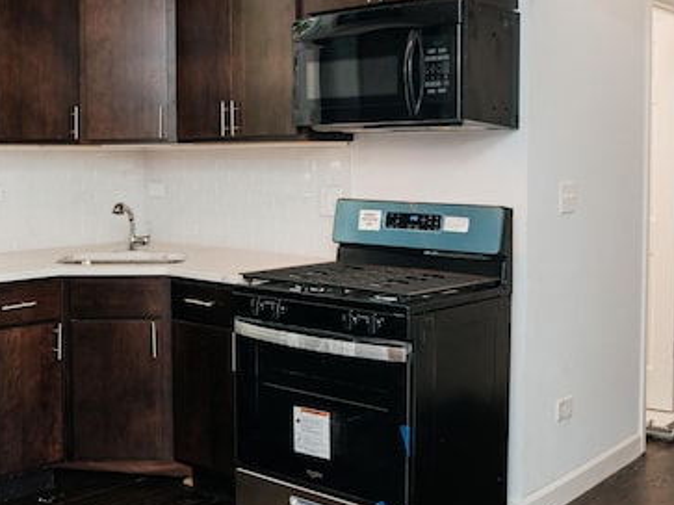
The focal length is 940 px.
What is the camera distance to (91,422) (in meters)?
3.83

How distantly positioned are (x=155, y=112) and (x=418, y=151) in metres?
1.22

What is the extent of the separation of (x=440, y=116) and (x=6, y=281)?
1753 mm

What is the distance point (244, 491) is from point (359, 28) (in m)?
1.68

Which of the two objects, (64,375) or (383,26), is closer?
(383,26)

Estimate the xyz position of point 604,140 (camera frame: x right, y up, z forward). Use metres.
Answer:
(1.08, 0.46, 3.83)

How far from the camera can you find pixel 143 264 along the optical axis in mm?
3936

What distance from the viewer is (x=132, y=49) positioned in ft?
13.3

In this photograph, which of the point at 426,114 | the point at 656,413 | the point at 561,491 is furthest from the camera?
the point at 656,413

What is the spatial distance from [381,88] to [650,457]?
2199mm

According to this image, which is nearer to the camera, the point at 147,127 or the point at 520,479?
the point at 520,479

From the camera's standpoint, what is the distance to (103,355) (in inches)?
150

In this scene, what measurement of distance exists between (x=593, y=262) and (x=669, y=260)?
1331mm

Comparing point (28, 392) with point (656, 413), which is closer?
point (28, 392)

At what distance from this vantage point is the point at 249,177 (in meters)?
4.31

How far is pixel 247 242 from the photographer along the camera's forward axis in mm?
4342

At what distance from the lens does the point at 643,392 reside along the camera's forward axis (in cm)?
431

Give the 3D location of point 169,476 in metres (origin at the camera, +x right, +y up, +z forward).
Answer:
(-0.69, -0.92, 3.92)

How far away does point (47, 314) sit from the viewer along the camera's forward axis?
12.2 feet

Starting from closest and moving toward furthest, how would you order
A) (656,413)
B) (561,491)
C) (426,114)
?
(426,114) < (561,491) < (656,413)

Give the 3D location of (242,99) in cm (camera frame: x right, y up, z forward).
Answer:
(-38, 62, 378)

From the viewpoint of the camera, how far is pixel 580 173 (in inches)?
144

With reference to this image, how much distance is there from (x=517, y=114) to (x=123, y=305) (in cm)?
171
